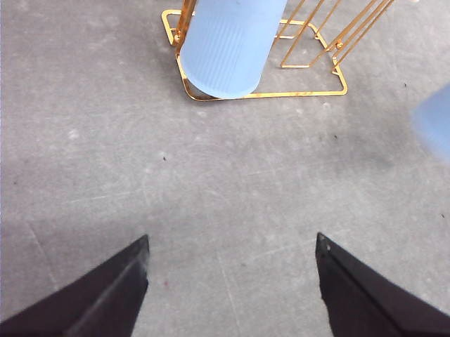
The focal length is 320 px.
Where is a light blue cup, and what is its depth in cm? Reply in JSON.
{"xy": [226, 49], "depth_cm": 26.6}
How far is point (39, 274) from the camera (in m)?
0.228
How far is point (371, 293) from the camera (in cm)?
8.4
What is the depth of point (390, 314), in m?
0.075
